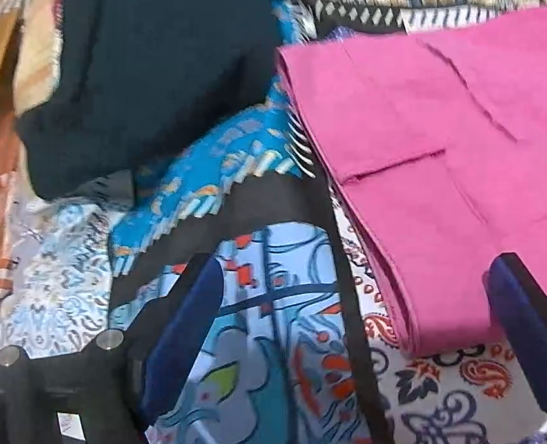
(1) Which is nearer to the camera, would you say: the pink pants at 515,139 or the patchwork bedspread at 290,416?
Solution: The patchwork bedspread is the nearer one.
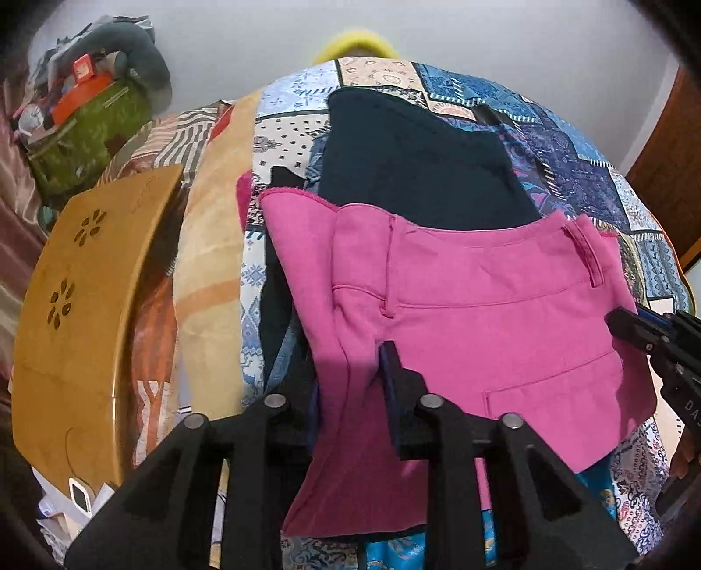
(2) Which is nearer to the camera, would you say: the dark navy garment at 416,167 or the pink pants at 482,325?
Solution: The pink pants is the nearer one.
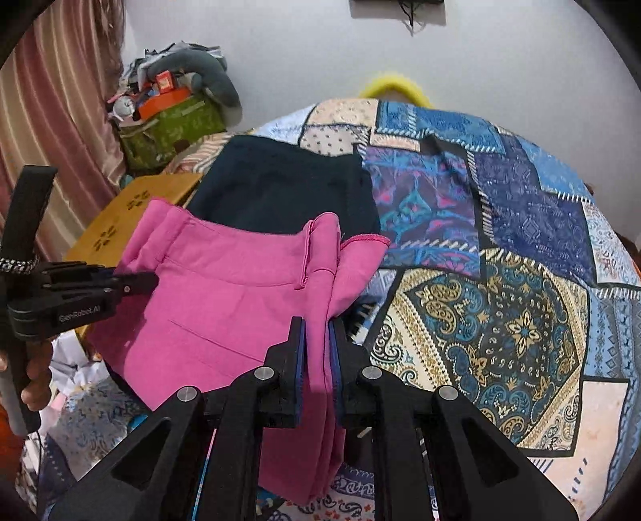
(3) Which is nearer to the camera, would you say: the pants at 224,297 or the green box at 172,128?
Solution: The pants is the nearer one.
